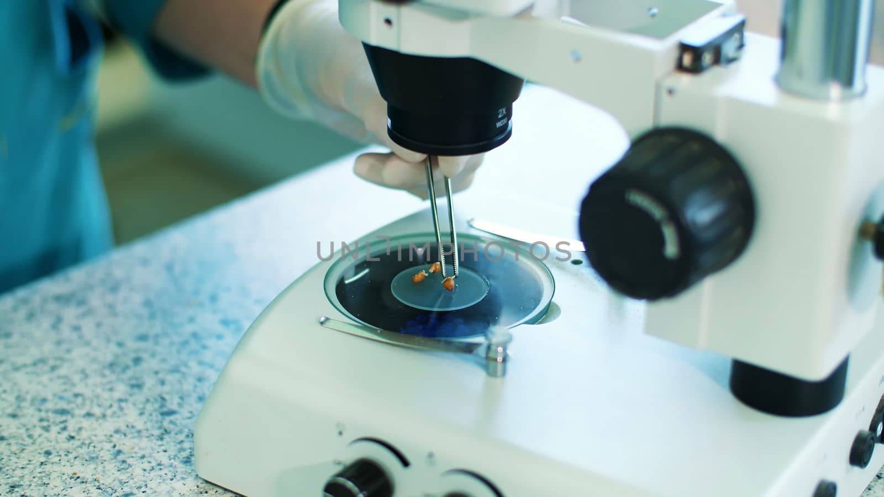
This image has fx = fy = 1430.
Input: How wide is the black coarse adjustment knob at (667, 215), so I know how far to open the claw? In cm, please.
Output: 4.7 cm
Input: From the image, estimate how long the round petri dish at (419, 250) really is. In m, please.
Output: 0.095 m
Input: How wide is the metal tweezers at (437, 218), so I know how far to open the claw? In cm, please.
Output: 0.8 cm
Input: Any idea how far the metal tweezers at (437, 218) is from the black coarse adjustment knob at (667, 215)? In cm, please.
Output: 15.8 cm
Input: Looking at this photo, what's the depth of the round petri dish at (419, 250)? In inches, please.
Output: 24.0 in
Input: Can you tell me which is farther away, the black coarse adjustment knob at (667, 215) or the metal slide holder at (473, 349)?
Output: the metal slide holder
